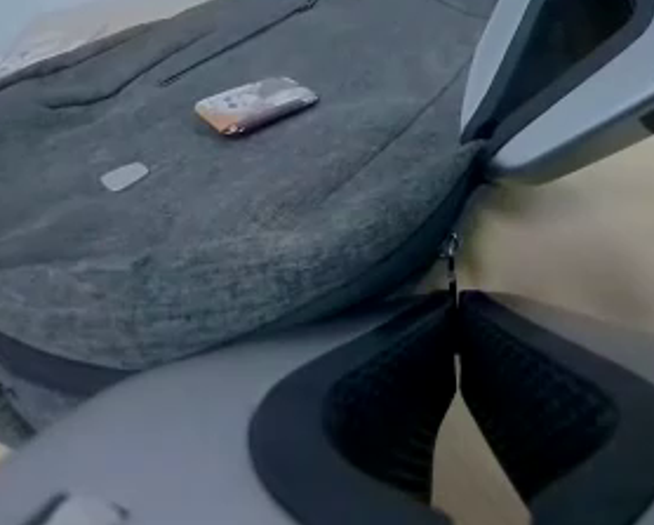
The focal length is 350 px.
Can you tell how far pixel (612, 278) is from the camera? Approximately 14.9 cm
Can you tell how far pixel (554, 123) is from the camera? Approximately 8.9 cm
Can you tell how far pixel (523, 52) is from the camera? Approximately 10.5 cm
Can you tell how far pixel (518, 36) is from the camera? Approximately 10.2 cm
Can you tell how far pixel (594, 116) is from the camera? Approximately 7.8 cm
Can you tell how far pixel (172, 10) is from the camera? Approximately 50.9 cm
